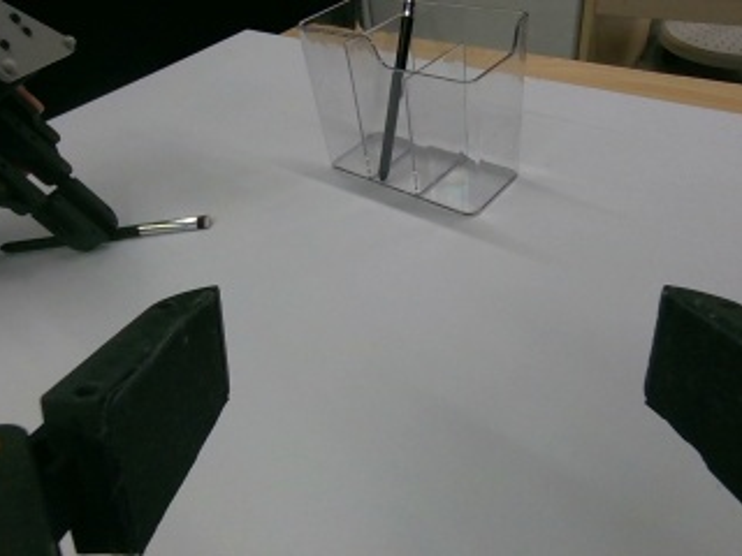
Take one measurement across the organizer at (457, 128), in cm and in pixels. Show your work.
Actual size ≈ 13.2 cm
Opposite edges: (316, 99), (520, 112)
Apparent size = sqrt((520 - 316)^2 + (112 - 99)^2) = 204 px
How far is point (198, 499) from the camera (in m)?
0.202
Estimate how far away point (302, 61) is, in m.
0.541
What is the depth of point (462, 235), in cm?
30.1
